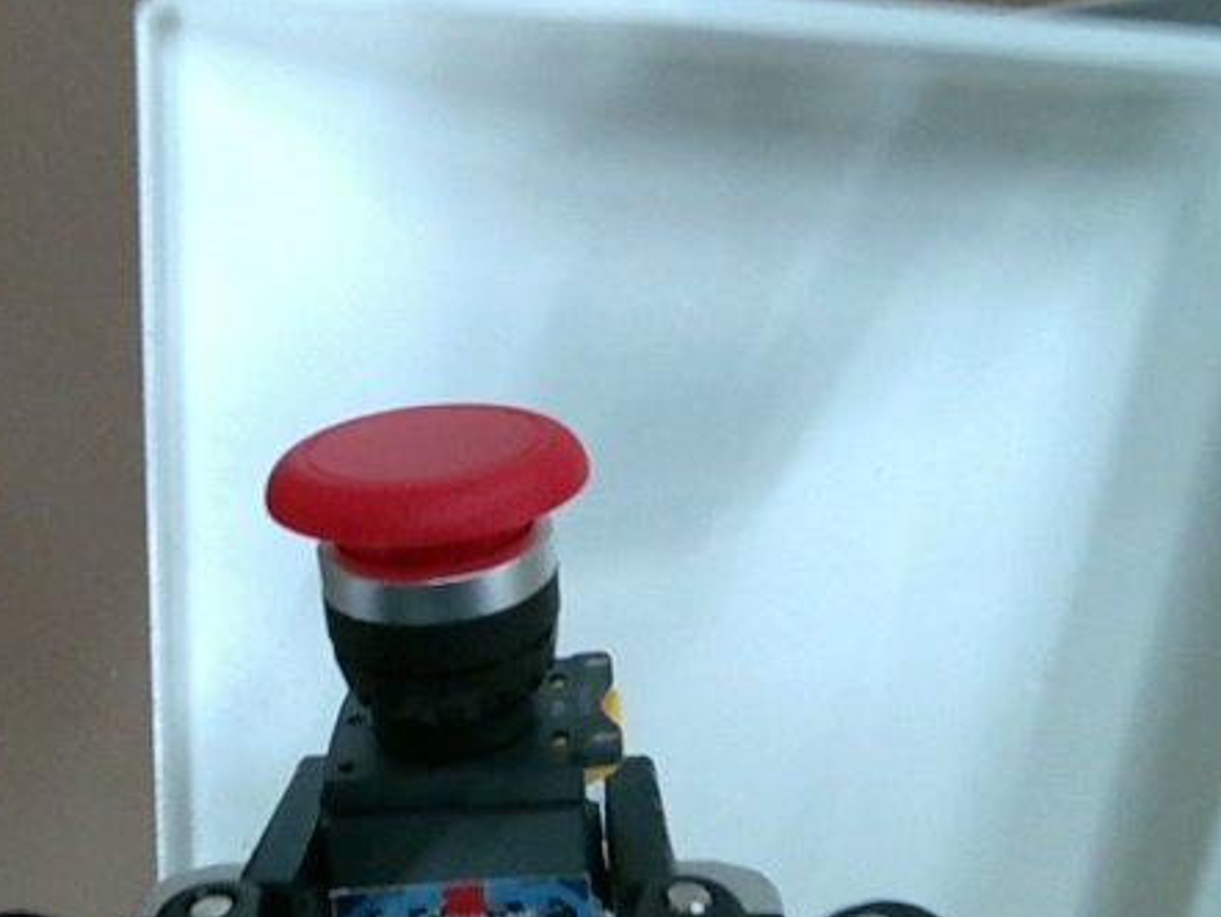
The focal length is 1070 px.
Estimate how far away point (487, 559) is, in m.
0.129
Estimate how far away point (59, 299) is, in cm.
34.0
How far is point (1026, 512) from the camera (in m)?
0.218
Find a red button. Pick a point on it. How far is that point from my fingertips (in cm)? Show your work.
Where the fingertips would meet: pixel (474, 810), depth ≈ 16.4 cm
Red button: pixel (424, 493), depth ≈ 12.5 cm
Ahead = object depth − fingertip depth = 12.5 − 16.4 = -3.9 cm
Right of the fingertips ≈ -0.3 cm
Down from the fingertips ≈ -5.1 cm
Straight-line distance = √(ahead² + right² + down²) = √((-3.9)² + (-0.3)² + (-5.1)²) = 6.4 cm
